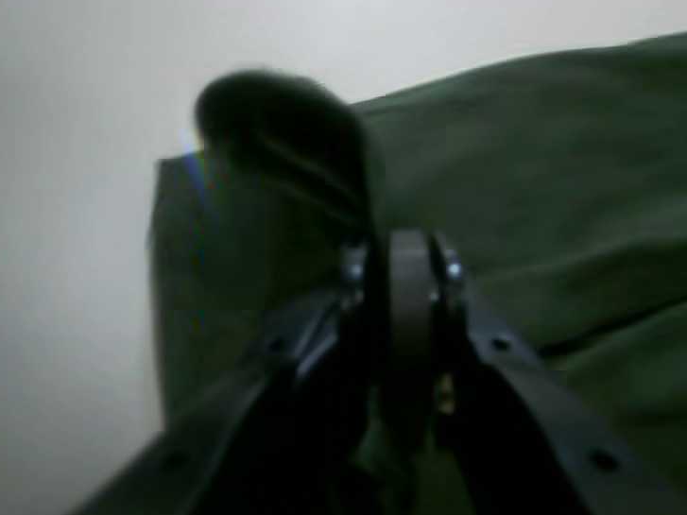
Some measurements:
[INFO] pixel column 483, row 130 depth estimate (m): 0.20
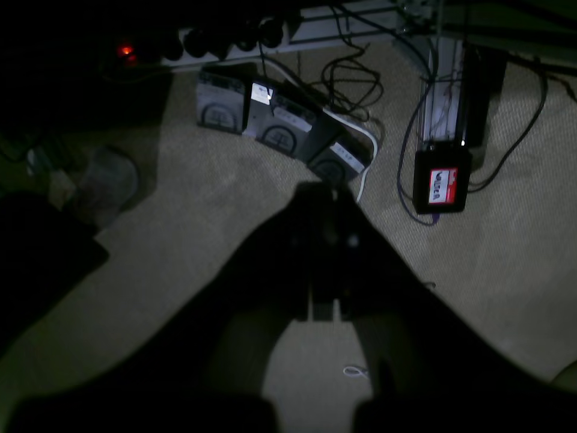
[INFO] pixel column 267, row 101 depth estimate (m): 0.61
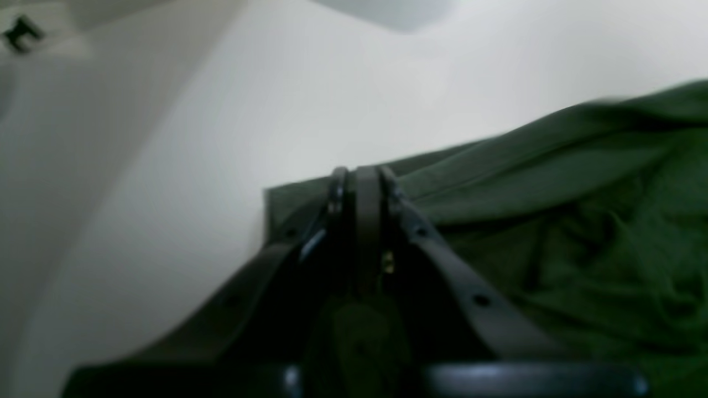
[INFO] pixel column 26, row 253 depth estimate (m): 0.24
